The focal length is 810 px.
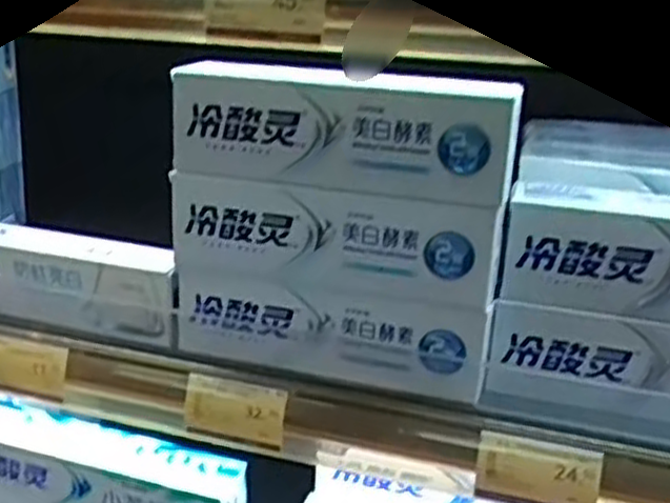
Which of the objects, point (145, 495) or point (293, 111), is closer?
point (293, 111)

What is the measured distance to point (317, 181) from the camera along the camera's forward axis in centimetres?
45.6

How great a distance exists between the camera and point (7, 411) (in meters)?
0.63

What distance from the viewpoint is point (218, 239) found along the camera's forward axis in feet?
1.60

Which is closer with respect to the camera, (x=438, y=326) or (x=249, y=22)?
(x=249, y=22)

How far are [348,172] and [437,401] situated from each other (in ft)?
0.48

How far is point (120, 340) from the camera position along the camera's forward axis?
1.756 feet

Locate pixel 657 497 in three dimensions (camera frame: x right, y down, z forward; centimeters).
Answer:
(17.6, 13.4, 45.5)

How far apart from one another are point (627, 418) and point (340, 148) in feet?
0.73

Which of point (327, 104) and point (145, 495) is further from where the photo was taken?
point (145, 495)

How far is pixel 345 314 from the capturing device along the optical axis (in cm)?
48.4

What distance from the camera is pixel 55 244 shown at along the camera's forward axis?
54.8cm

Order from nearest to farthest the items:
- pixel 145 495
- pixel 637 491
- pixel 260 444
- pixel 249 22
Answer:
1. pixel 249 22
2. pixel 637 491
3. pixel 260 444
4. pixel 145 495

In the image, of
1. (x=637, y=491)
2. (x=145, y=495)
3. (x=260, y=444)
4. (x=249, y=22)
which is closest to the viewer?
(x=249, y=22)

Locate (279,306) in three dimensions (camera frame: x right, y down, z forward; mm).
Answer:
(-34, 34, 494)

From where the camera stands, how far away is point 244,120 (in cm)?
45.9

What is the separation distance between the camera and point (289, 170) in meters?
0.46

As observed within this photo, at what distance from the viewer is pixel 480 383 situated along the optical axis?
0.48 m

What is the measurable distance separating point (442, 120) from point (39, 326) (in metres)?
0.31

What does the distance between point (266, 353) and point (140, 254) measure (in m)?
0.11

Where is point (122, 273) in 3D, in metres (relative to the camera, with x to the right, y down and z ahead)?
(-0.137, 0.014, 0.518)

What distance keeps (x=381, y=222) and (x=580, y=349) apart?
0.451 feet

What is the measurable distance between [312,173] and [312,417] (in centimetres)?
15.3
